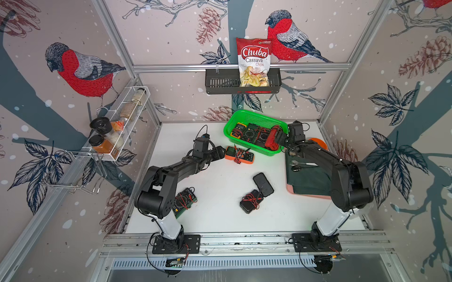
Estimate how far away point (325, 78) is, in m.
1.047
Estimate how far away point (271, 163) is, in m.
1.013
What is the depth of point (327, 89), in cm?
111.3
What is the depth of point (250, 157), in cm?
100.5
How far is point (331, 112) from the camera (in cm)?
117.0
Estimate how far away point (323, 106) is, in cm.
120.6
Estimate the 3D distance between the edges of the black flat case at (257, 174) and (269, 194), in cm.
11.4
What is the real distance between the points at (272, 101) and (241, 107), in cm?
21.6
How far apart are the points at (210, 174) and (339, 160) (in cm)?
64.6
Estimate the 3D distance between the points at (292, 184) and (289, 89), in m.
0.600
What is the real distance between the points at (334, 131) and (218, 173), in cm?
80.6
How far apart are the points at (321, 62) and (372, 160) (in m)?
0.581
